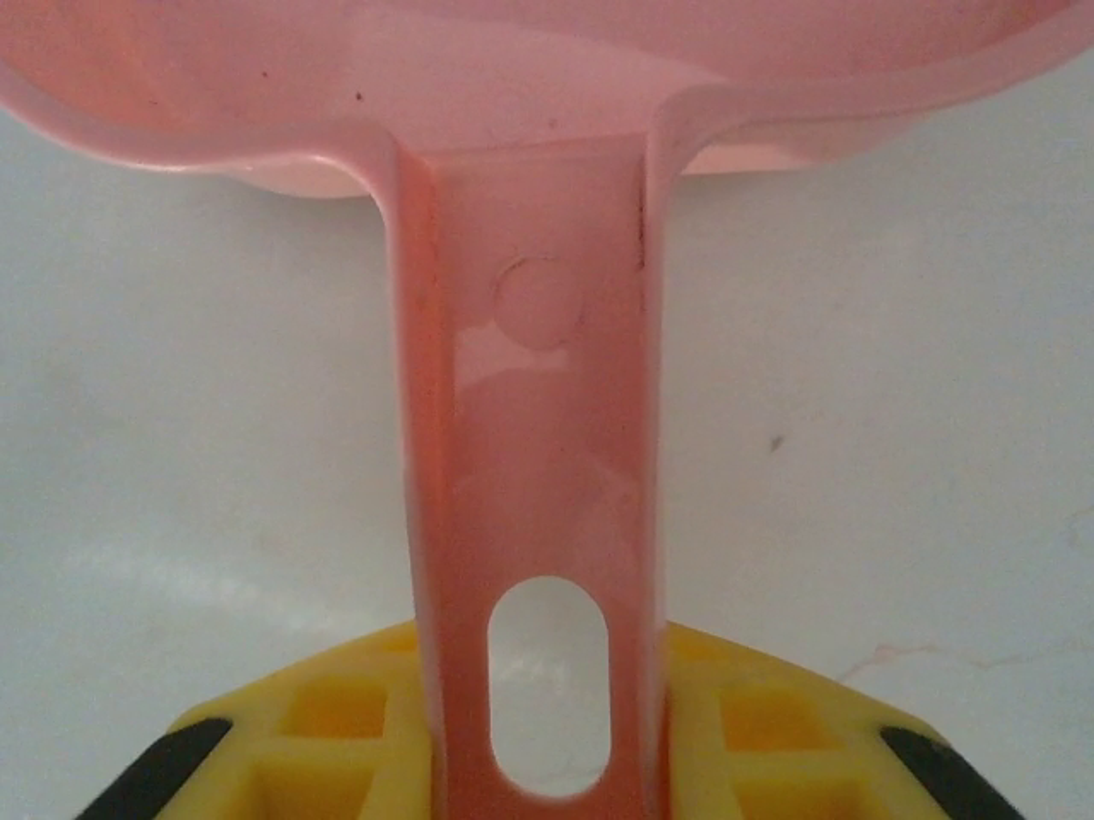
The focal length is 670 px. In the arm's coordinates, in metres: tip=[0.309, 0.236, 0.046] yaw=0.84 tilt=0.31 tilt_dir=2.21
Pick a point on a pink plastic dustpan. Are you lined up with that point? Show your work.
Pink plastic dustpan: at (506, 308)
Where the gripper would land: (542, 565)
Offset right in the picture ≈ -0.007 m
Offset up in the picture ≈ 0.048 m
Picture right, in the arm's axes = (cos(yaw), sin(yaw)) = (cos(0.84), sin(0.84)) = (0.667, 0.745)
Picture up, in the arm's axes = (-sin(yaw), cos(yaw)) = (-0.745, 0.667)
Move = offset right × picture right + offset up × picture up = -0.007 × (0.667, 0.745) + 0.048 × (-0.745, 0.667) = (-0.040, 0.027) m
Target = tip + move = (0.309, 0.236) + (-0.040, 0.027) = (0.269, 0.263) m
Distance to move = √((-0.040)² + 0.027²) = 0.048 m
Lined up (within 0.02 m)? 0.048 ≥ 0.02, so no
